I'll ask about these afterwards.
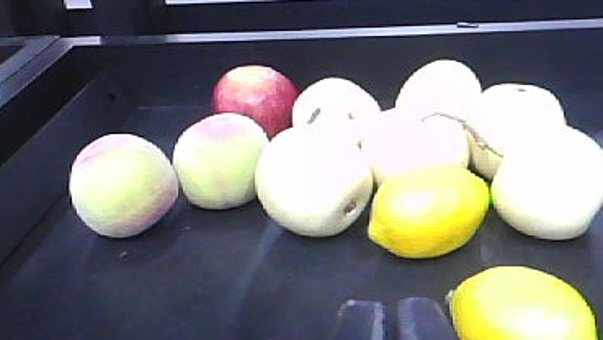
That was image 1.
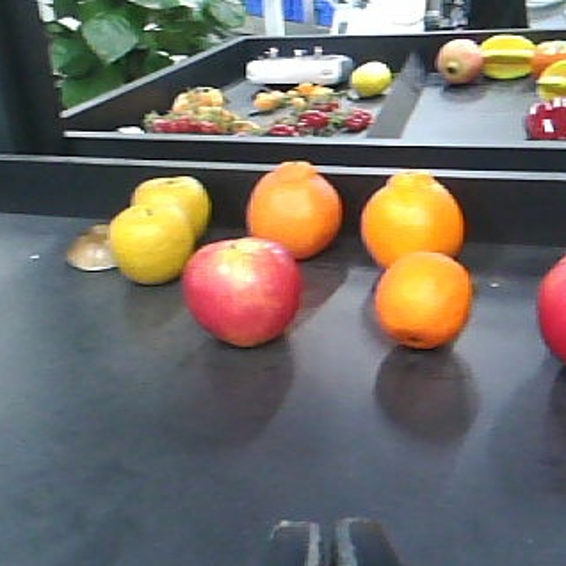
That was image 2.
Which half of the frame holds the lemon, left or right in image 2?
left

